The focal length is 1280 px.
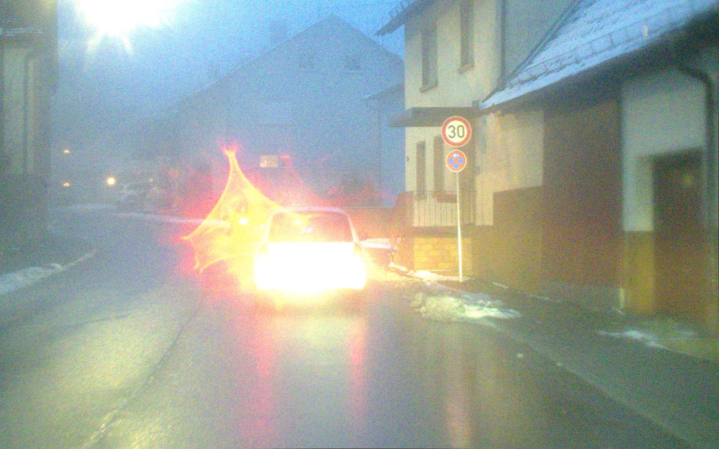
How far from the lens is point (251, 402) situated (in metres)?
9.86

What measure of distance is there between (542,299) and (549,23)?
6.16m

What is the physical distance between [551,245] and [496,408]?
4.45 metres

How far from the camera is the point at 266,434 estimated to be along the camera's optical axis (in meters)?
8.43

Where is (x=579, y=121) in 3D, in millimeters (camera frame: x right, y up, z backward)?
(3501, 1547, -20158)

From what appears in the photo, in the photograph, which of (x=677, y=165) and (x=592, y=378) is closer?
(x=592, y=378)

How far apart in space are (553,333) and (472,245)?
34.0 feet

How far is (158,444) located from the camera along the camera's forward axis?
8.18m

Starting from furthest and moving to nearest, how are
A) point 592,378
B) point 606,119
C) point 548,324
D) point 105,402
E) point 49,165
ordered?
1. point 49,165
2. point 606,119
3. point 548,324
4. point 592,378
5. point 105,402

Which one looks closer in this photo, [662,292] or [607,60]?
[662,292]

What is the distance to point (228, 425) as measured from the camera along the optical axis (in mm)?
8826

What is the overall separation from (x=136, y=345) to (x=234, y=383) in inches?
122

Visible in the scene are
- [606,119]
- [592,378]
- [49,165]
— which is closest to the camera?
[592,378]

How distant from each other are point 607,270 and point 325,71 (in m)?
48.3

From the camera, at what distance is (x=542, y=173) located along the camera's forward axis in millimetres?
22414

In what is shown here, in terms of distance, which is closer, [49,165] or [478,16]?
[478,16]

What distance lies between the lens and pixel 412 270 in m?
26.6

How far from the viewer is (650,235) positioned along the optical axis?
17.5m

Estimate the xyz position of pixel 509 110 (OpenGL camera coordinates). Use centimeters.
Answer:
(291, 208, -2456)

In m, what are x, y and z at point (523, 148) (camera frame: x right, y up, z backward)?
(3.07, 1.30, -23.63)

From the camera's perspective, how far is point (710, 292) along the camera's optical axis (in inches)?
639

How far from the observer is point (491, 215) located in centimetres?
2517

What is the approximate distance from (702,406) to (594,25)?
14072mm
